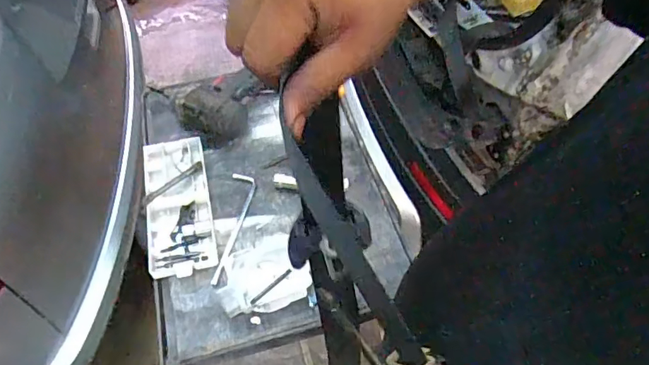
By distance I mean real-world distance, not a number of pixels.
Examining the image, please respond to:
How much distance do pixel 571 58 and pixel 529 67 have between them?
0.099 meters

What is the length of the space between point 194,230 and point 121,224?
947mm

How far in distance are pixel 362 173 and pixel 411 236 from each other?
26.44 inches

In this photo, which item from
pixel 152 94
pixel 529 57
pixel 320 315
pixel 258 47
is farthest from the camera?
pixel 529 57

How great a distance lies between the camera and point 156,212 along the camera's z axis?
2.225 feet

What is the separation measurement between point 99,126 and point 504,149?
1301mm

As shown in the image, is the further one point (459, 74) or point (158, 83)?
point (158, 83)

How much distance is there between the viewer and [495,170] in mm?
1208

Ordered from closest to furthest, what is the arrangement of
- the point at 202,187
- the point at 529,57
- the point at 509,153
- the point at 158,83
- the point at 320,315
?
the point at 320,315
the point at 202,187
the point at 529,57
the point at 509,153
the point at 158,83

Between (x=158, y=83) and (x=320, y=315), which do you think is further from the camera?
(x=158, y=83)

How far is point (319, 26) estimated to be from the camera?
0.896 feet

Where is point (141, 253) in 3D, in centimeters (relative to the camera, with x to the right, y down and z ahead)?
(-54.8, 21.2, 147.4)

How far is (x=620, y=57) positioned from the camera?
920mm

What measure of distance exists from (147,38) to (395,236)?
6.840 ft

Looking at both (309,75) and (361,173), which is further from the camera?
(361,173)

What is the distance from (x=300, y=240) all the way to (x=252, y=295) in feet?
0.536

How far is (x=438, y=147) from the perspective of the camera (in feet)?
4.264

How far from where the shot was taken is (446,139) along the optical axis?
1293mm

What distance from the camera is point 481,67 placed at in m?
1.173

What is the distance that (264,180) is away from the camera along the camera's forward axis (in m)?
0.719

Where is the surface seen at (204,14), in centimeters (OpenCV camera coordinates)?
(-59.6, -83.4, 244.3)

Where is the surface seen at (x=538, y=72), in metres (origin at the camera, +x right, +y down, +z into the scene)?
(0.450, -0.232, 1.037)

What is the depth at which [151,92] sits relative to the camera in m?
0.823
